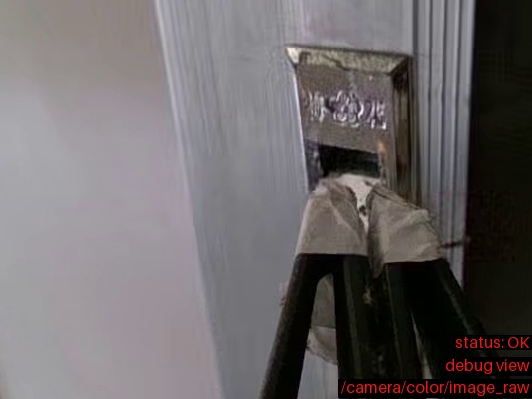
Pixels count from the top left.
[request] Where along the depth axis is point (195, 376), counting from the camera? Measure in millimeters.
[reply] 606
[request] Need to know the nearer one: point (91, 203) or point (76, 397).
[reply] point (91, 203)
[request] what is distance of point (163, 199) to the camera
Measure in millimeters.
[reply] 519
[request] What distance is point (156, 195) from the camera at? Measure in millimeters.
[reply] 521
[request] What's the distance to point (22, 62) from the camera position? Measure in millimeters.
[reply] 537
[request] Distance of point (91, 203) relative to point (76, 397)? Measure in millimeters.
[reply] 291
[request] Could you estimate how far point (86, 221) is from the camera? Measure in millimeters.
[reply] 587
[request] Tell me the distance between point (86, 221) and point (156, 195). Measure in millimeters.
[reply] 95
